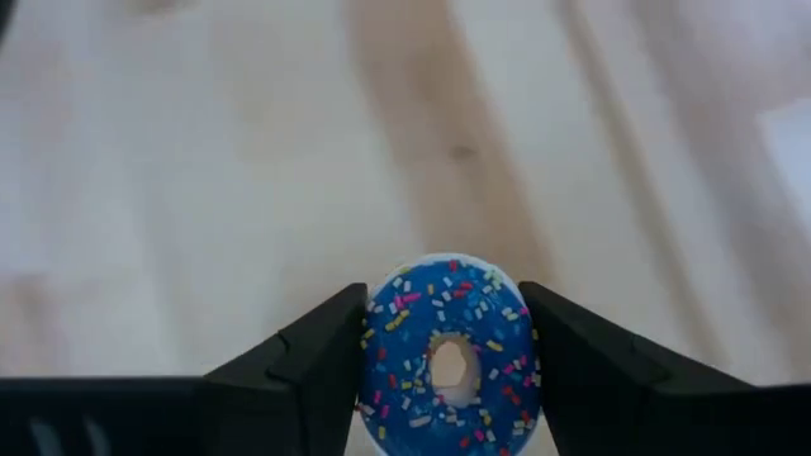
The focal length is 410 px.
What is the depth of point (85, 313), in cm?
12.7
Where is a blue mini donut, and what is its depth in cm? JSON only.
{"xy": [449, 297], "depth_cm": 8.2}
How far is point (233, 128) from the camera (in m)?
0.130
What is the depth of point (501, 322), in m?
0.083
